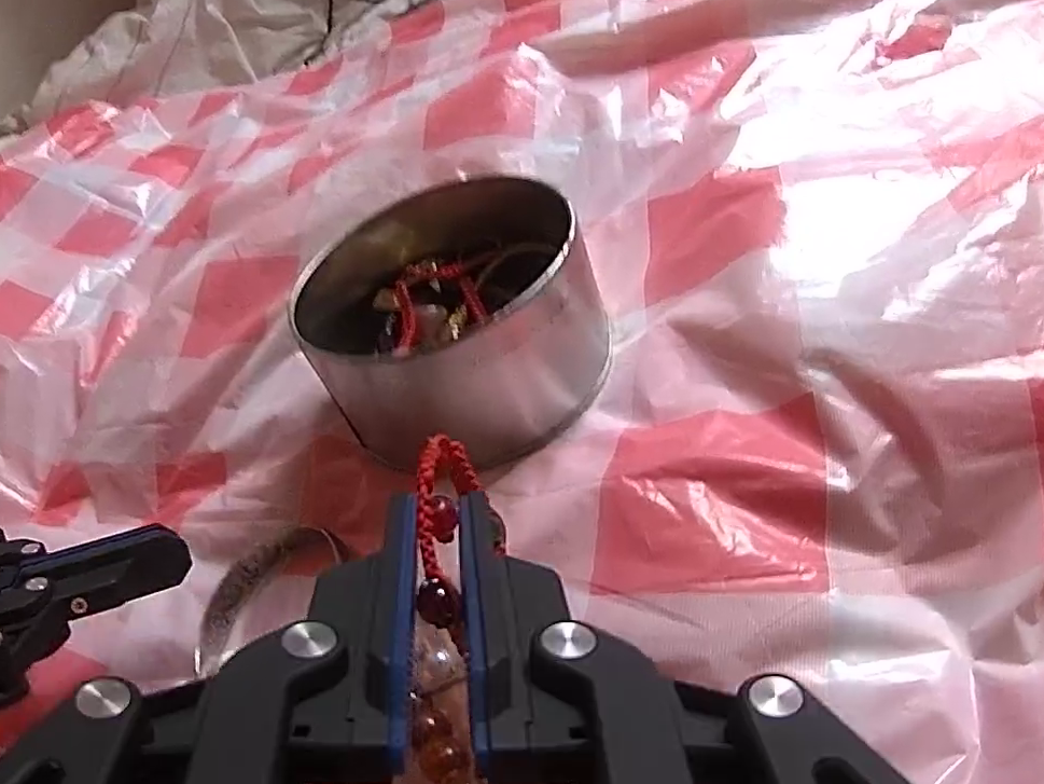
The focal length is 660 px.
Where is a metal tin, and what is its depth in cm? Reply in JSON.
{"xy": [502, 389], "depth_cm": 18.7}
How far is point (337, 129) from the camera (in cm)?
41.5
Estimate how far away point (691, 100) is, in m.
0.270
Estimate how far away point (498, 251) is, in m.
0.248
